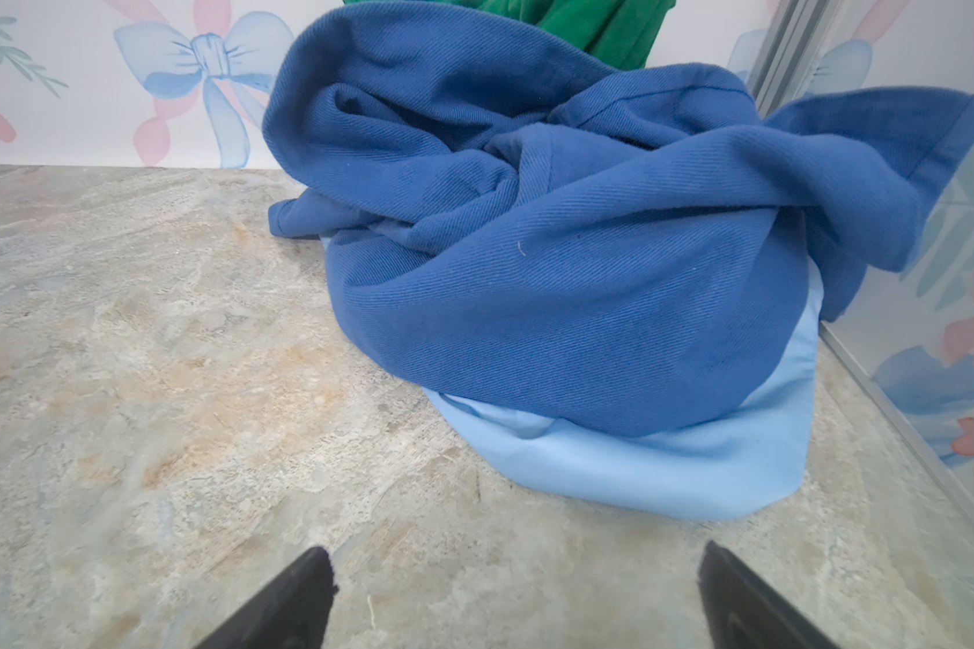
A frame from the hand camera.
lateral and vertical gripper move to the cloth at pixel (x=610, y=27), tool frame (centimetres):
right 5.5 and up 14.0
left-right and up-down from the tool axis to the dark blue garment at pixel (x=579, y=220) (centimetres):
right 2.4 and up 6.0
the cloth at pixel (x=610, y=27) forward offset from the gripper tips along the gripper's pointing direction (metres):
0.217
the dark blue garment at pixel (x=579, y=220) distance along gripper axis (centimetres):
9.4
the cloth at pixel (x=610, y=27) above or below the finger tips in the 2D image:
above
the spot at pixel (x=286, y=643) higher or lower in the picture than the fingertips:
lower
